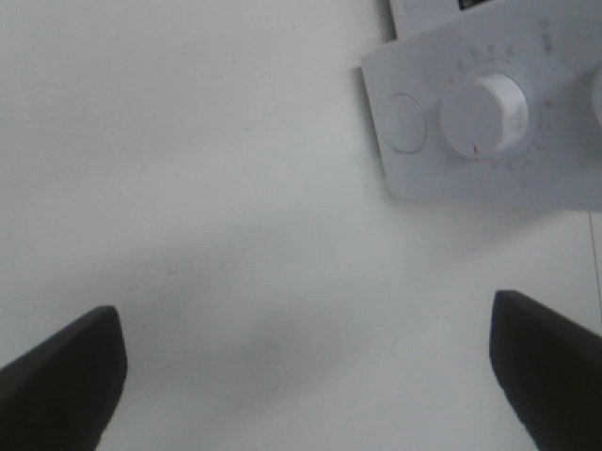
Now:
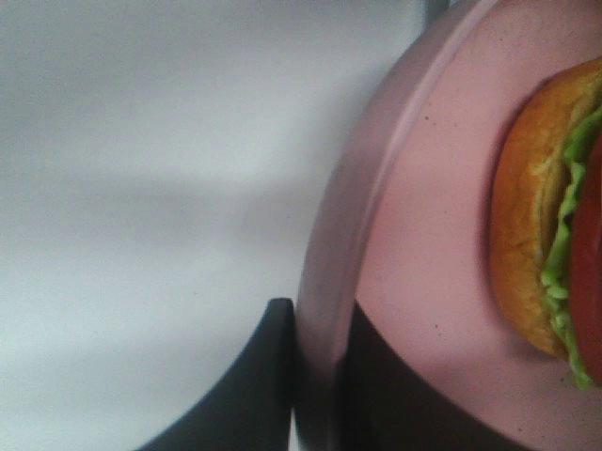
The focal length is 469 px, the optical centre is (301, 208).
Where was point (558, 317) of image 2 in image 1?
out of view
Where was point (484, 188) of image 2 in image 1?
out of view
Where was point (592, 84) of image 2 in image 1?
out of view
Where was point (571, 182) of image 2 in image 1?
out of view
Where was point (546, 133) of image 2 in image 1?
out of view
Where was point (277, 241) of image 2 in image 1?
out of view
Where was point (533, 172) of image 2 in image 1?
out of view
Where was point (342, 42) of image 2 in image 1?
out of view
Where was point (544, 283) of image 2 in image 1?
out of view
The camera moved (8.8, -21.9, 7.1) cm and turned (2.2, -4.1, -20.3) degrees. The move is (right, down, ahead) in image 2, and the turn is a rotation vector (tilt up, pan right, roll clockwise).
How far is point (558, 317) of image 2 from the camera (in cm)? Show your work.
In image 1: out of view, so can't triangulate
Estimated depth ≈ 12.7 cm
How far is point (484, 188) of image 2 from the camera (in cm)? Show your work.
In image 1: out of view, so can't triangulate
Estimated depth ≈ 14.5 cm
